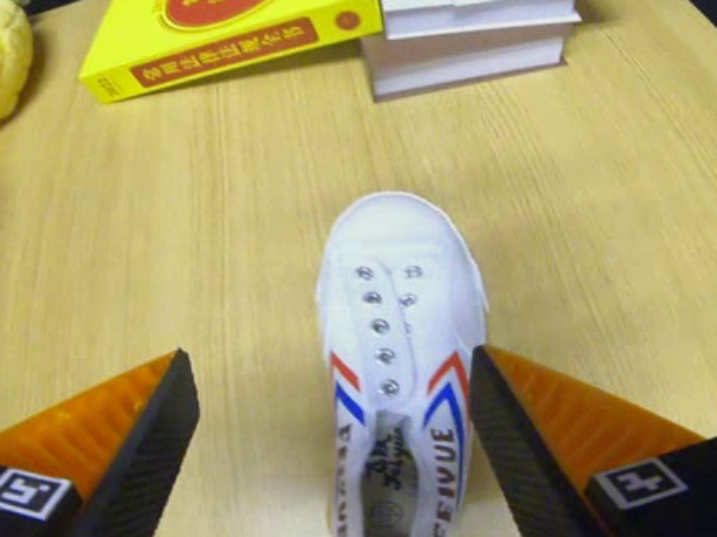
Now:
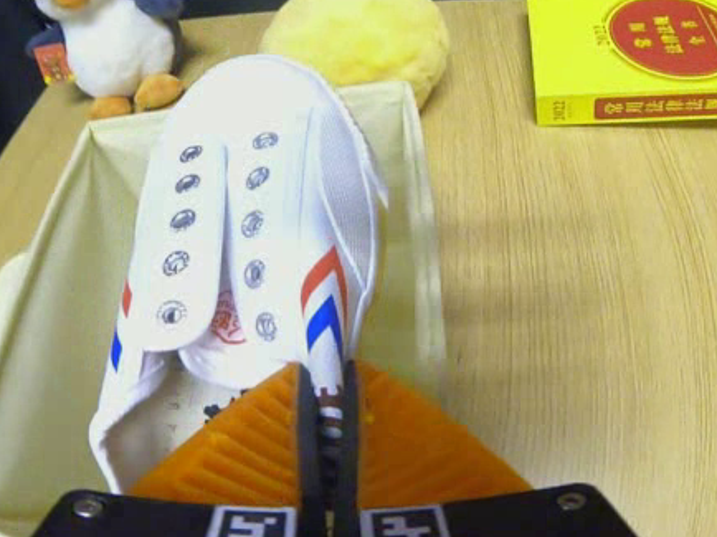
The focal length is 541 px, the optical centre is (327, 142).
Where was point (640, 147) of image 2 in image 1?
[192, 107]
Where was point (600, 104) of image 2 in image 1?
[138, 73]
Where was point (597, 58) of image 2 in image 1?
[145, 27]
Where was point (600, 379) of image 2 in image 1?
[91, 343]
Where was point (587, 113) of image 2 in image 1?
[133, 83]
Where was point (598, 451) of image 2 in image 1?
hidden
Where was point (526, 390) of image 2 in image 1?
[30, 353]
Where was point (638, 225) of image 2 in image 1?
[162, 188]
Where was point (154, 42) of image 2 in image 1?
out of view
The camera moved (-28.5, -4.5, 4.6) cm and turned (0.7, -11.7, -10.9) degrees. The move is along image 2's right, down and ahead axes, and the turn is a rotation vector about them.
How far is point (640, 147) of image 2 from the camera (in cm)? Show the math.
Same point in image 1: (192, 107)
Lens distortion: too large to triangulate
Depth ≈ 41.5 cm
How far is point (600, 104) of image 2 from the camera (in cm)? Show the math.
Same point in image 1: (138, 73)
Lens distortion: too large to triangulate
Depth ≈ 41.7 cm
